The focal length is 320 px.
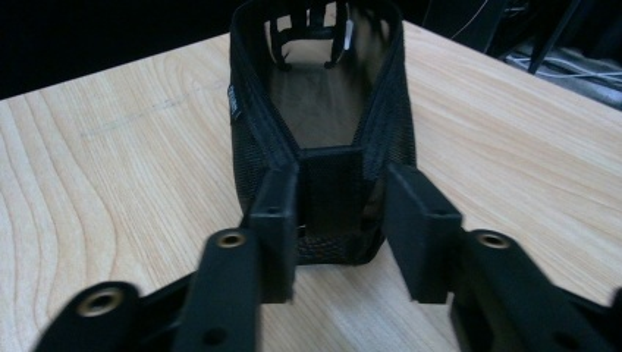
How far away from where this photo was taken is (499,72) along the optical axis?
29.2 centimetres

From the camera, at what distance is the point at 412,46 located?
0.325 metres

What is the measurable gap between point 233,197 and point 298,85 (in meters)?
0.117

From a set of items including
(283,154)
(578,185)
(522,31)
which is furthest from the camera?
(522,31)

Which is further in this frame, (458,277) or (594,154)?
(594,154)

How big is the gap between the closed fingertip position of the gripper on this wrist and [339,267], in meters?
0.059

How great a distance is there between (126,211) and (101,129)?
0.083 m

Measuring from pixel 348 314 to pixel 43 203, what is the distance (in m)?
0.177

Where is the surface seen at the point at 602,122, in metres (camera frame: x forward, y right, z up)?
(0.244, 0.225, 0.041)

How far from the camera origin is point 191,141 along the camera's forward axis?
216 mm

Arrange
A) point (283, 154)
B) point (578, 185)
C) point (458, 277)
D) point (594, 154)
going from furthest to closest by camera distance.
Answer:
point (594, 154) > point (578, 185) > point (283, 154) > point (458, 277)

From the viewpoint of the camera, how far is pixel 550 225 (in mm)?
177

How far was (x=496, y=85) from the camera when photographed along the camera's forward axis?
27.6 cm

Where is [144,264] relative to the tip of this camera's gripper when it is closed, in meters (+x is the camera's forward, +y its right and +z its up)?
(0.042, -0.089, -0.037)

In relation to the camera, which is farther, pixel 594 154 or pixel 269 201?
pixel 594 154

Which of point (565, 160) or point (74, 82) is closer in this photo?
point (565, 160)

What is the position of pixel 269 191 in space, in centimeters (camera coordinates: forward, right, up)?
(8.0, -1.0, -0.4)

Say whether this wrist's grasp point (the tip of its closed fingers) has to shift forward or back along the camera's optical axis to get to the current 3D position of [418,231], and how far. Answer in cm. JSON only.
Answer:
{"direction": "back", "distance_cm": 3.6}

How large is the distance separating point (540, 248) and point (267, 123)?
160mm

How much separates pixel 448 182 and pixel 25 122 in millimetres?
292

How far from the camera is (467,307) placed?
68 millimetres

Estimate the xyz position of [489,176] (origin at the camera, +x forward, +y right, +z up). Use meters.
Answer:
(0.201, 0.113, -0.001)

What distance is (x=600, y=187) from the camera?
0.198 meters

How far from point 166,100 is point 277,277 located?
0.716 ft

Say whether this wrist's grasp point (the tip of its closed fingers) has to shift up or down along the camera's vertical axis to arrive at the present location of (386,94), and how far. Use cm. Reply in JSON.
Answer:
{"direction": "up", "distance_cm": 3.6}

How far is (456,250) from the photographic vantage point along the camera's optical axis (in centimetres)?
7.3

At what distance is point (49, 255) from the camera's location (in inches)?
6.13
